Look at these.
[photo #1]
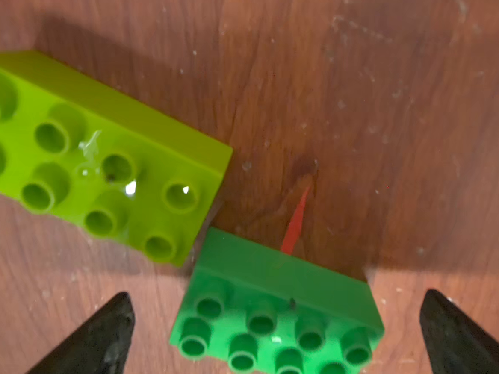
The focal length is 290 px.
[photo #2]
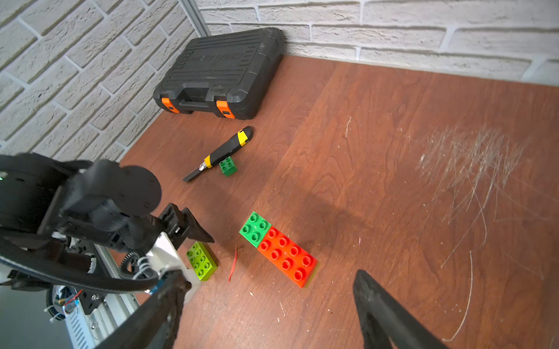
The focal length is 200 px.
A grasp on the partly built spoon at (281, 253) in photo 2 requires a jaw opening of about 31 millimeters.
